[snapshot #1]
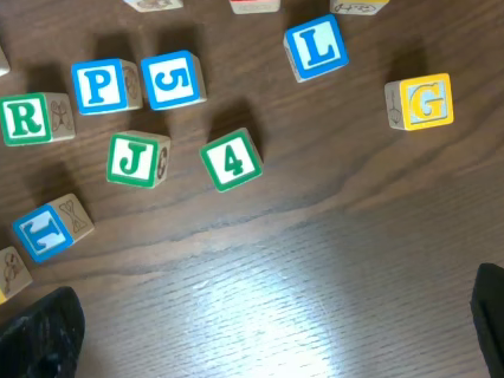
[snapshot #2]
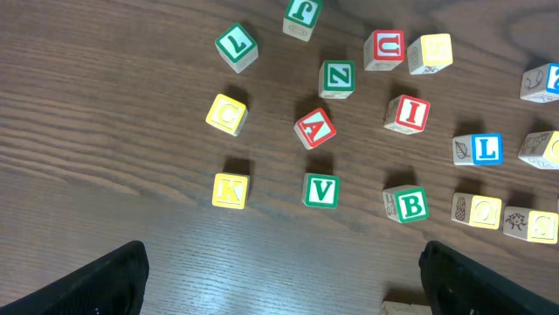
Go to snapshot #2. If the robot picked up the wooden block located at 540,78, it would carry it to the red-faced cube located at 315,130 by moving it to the left in the frame.
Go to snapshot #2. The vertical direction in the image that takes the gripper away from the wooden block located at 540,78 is down.
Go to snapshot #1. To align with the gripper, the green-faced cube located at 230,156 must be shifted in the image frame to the right.
